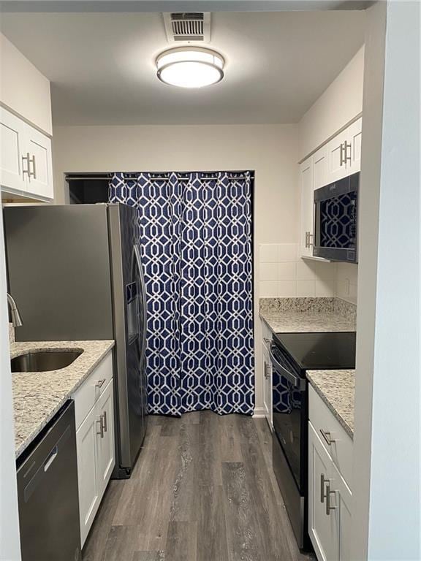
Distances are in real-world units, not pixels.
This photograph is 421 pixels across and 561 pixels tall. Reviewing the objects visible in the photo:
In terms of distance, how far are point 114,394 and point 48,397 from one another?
106cm

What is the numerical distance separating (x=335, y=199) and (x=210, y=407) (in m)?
2.23

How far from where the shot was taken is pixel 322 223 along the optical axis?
281 cm

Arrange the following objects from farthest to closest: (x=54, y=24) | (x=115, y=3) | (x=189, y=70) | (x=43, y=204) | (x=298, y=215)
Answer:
1. (x=298, y=215)
2. (x=43, y=204)
3. (x=189, y=70)
4. (x=54, y=24)
5. (x=115, y=3)

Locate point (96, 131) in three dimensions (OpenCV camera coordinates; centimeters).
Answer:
(-94, -123, 356)

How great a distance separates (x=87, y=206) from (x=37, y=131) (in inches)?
19.7

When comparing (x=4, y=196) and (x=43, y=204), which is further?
(x=43, y=204)

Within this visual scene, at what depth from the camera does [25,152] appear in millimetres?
2107

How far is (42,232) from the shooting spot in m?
2.61

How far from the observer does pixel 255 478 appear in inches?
110

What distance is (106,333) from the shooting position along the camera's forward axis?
2715 millimetres

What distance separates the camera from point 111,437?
2.66 m

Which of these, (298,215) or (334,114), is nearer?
(334,114)

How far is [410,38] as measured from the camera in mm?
914

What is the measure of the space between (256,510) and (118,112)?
279 cm

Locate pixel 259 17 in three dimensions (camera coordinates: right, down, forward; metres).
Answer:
(0.20, -1.08, 1.77)

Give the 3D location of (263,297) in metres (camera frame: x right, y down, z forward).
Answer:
(0.46, 0.15, 3.73)

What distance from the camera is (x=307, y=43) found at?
2035 millimetres

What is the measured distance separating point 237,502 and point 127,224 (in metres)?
1.84

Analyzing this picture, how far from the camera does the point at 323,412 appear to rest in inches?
69.1

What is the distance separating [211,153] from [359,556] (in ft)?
10.3

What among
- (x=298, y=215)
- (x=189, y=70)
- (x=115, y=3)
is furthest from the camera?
(x=298, y=215)

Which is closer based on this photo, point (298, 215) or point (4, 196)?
point (4, 196)
